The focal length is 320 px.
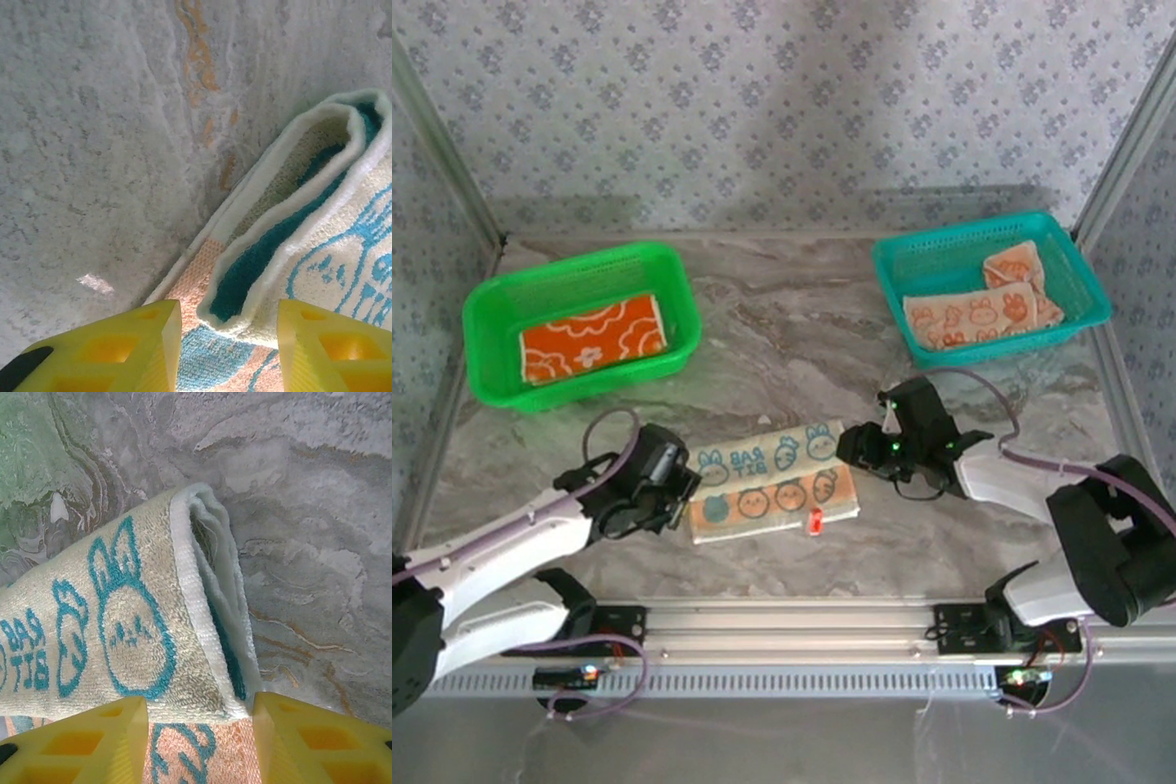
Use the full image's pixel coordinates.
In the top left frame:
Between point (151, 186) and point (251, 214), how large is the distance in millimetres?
34

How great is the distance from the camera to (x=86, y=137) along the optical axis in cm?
8.3

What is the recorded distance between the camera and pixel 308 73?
0.101 meters

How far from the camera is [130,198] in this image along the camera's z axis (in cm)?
9.5

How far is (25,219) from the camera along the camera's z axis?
0.085m

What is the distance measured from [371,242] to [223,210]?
6.2cm

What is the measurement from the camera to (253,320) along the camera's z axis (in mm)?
100

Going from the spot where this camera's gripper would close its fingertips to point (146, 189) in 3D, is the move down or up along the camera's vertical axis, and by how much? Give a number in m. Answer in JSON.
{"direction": "up", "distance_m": 0.037}

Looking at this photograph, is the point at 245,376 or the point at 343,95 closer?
the point at 343,95

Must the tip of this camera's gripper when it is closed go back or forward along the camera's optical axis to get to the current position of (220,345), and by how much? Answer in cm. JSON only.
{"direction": "forward", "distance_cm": 3.6}

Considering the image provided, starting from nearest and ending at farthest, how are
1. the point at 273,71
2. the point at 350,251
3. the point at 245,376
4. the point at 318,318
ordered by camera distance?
the point at 318,318, the point at 273,71, the point at 350,251, the point at 245,376

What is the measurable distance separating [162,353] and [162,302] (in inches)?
0.68

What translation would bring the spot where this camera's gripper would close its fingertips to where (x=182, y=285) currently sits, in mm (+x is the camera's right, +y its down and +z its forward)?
(-14, -5, 18)

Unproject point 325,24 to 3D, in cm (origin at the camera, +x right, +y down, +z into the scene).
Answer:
(4.0, -5.4, 9.6)

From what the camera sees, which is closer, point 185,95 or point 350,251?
point 185,95

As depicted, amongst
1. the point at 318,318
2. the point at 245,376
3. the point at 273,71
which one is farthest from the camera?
the point at 245,376

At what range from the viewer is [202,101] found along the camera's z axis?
0.298 ft

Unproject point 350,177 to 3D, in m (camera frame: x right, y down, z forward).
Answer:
(0.047, -0.006, 0.094)

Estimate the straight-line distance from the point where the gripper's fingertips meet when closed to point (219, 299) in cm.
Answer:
1.2

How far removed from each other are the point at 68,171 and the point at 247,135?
0.175ft

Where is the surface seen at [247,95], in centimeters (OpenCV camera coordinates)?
(1.5, -3.0, 9.6)

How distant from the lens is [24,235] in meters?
0.087

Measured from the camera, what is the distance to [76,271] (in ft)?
0.319

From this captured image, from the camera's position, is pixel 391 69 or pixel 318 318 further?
pixel 391 69

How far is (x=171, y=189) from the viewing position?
9.9 centimetres

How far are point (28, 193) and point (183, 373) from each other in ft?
0.299
